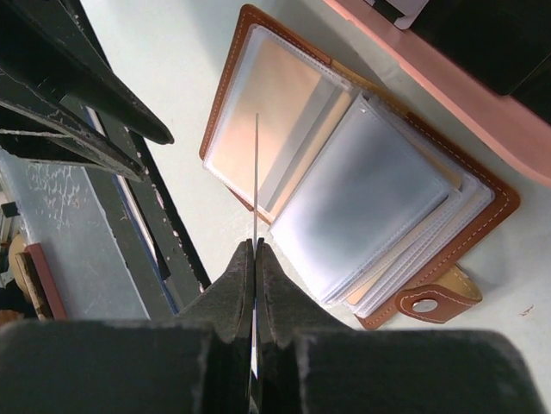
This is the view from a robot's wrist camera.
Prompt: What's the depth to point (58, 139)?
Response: Depth: 6.7 inches.

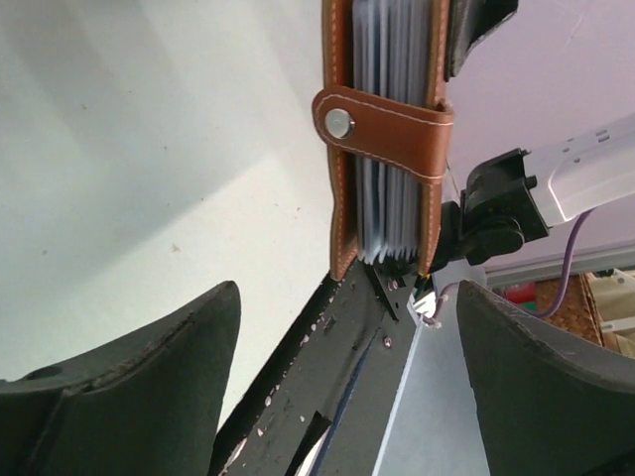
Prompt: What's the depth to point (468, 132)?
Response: Depth: 27.0 inches.

